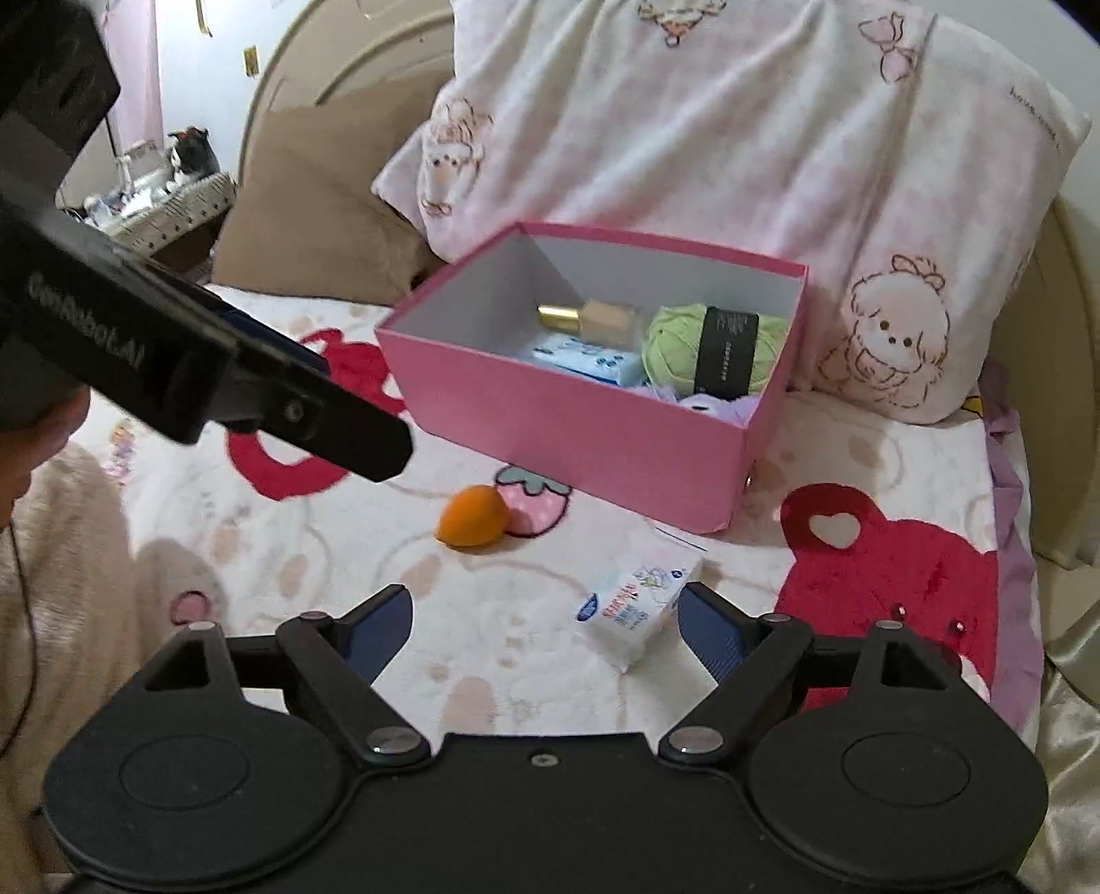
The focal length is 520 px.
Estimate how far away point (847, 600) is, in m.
0.28
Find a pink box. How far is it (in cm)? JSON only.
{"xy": [674, 463], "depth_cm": 29.5}
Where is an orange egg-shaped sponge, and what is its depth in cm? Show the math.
Pixel: (475, 516)
Edges: (464, 547), (485, 485)
Span in pixels = √((485 - 464)² + (547 - 485)²) = 65 px
True span ≈ 4.5 cm
Distance = focal length · true span / span in pixels = 520 · 4.5 / 65 = 36.0 cm
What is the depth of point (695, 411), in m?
0.26
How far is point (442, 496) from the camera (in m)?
0.39
